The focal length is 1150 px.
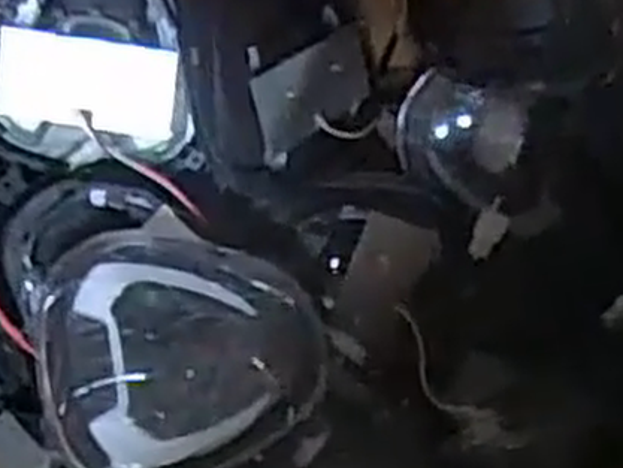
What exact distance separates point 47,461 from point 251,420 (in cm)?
12.4

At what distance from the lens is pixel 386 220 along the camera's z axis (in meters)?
0.73

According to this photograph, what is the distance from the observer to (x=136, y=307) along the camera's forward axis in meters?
0.61

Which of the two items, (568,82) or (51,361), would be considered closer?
(51,361)

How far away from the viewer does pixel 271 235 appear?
27.95 inches

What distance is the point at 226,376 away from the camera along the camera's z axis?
0.60 metres

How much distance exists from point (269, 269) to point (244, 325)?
0.03 metres

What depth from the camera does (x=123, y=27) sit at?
0.69 meters

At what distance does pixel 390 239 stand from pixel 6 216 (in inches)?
9.27

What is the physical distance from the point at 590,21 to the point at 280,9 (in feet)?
0.61

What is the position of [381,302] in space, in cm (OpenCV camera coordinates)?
(4.5, 4.4, 72.7)

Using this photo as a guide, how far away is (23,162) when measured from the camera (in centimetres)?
70.7

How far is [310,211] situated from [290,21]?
11.6 centimetres

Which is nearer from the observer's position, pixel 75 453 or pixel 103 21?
pixel 75 453

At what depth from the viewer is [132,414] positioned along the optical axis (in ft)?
1.92

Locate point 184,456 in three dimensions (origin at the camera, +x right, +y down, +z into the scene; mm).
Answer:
(-66, 115, 589)

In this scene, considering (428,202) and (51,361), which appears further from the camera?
(428,202)

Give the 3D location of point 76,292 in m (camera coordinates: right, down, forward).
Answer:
(-0.122, 0.031, 0.601)

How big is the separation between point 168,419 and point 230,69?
0.21 metres

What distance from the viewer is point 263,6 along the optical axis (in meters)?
0.70

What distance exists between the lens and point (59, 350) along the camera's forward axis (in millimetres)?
590
